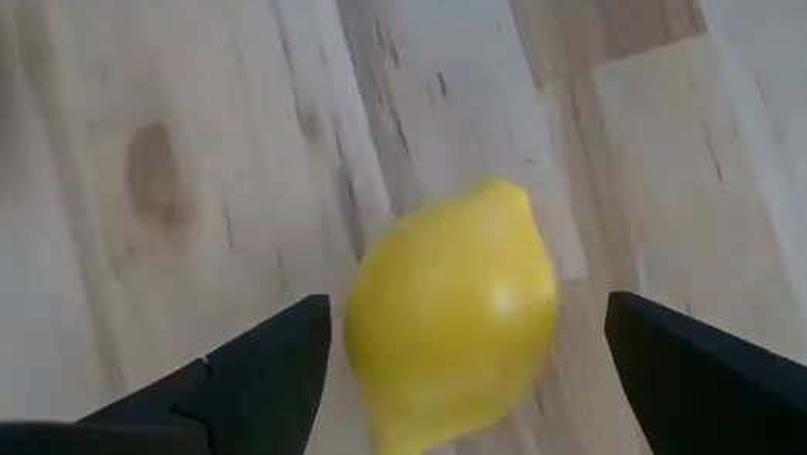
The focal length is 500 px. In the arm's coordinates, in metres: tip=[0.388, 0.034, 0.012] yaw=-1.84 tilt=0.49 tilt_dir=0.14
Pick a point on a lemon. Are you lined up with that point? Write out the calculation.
Lemon: at (452, 318)
Where the gripper would land: (479, 309)
Gap right in the picture ≈ -0.003 m
Gap up in the picture ≈ -0.001 m
Picture right, in the arm's axes = (cos(yaw), sin(yaw)) = (cos(-1.84), sin(-1.84)) = (-0.266, -0.964)
Picture up, in the arm's axes = (-sin(yaw), cos(yaw)) = (0.964, -0.266)
Move = gap right × picture right + gap up × picture up = -0.003 × (-0.266, -0.964) + (-0.001) × (0.964, -0.266) = (0.000, 0.003) m
Goal = tip + move = (0.388, 0.034) + (0.000, 0.003) = (0.388, 0.037) m
Distance to move = √(0.000² + 0.003²) = 0.003 m
Lined up (within 0.02 m)? 0.003 < 0.02, so yes
